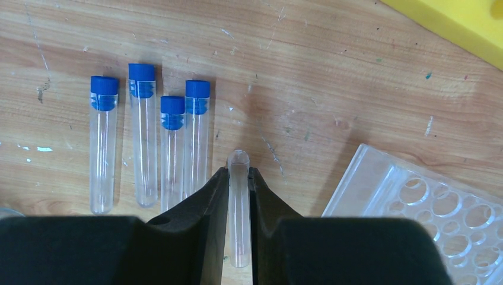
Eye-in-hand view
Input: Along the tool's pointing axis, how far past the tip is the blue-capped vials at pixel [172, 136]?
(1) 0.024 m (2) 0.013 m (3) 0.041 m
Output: 2
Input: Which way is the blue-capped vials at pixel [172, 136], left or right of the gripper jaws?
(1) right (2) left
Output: 2
